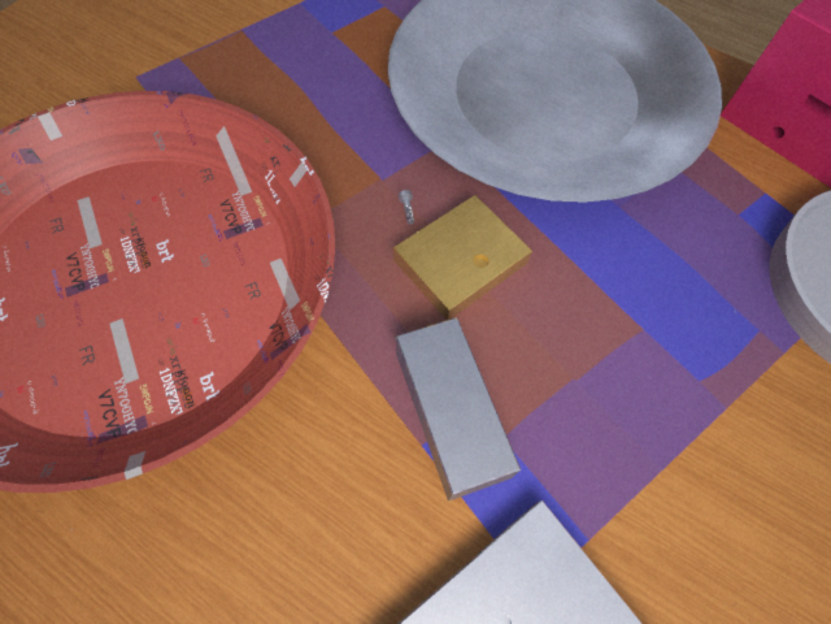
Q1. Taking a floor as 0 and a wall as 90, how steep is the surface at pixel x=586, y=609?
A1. About 0 degrees

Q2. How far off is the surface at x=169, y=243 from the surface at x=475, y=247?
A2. About 0.198 meters

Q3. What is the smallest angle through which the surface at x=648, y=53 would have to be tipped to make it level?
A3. About 24 degrees

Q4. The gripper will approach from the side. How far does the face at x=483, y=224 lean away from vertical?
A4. About 90 degrees

